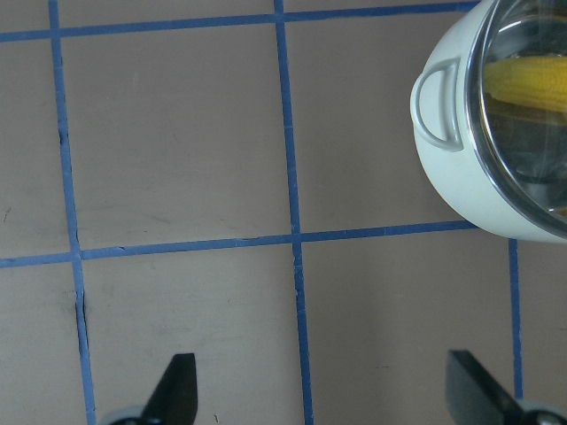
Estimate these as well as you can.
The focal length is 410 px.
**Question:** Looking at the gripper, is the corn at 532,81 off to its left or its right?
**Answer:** My answer: right.

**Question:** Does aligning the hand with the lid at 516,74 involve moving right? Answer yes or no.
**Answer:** yes

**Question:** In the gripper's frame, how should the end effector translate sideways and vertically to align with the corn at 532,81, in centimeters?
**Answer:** Go 20.4 cm to the right and 15.2 cm up.

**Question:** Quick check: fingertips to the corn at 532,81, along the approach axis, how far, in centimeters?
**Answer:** 21.4 cm ahead.

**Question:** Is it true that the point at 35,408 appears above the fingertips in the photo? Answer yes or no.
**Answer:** No.

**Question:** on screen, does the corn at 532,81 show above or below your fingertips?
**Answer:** In the picture, the corn at 532,81 is above the fingertips.

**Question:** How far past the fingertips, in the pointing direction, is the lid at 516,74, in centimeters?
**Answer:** That'd be 21.7 cm.

